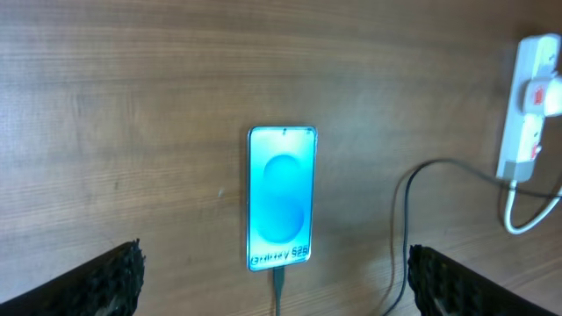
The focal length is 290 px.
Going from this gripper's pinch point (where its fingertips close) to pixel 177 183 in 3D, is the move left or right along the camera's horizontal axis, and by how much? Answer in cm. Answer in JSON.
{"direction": "left", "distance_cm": 9.0}

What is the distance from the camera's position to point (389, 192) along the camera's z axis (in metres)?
0.354

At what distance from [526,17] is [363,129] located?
31.2 cm

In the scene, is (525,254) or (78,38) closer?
(78,38)

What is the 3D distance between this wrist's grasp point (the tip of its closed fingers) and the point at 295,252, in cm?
21.8

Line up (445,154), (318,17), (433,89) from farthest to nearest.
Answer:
(445,154) → (433,89) → (318,17)

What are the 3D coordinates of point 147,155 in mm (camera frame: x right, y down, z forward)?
(-111, -3, 236)

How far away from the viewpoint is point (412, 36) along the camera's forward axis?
0.323 m

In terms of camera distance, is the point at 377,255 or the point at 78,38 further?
the point at 377,255

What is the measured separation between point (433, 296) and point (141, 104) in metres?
0.229

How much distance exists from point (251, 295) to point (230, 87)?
215 mm

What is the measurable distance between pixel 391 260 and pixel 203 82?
323mm

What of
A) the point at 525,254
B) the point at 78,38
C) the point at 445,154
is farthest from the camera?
the point at 525,254

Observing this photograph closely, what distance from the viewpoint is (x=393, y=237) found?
0.372 meters

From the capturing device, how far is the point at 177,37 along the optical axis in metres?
0.229

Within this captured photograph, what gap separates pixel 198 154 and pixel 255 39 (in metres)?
0.115

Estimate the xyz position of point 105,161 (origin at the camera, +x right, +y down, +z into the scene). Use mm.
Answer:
(-140, 1, 224)

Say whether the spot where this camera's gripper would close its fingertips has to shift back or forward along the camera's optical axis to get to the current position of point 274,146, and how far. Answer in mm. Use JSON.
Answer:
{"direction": "forward", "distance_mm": 176}

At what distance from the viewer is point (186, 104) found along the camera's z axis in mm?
241

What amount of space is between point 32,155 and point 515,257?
0.703m

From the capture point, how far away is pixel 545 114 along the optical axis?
372 millimetres

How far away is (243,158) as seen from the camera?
0.884ft

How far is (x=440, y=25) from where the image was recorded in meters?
0.337

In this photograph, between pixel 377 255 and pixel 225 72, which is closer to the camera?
pixel 225 72

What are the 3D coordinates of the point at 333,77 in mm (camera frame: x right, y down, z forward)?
(53, -84, 292)

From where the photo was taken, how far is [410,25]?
0.319 m

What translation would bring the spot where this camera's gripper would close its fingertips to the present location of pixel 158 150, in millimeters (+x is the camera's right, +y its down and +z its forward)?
(-102, -41, 143)
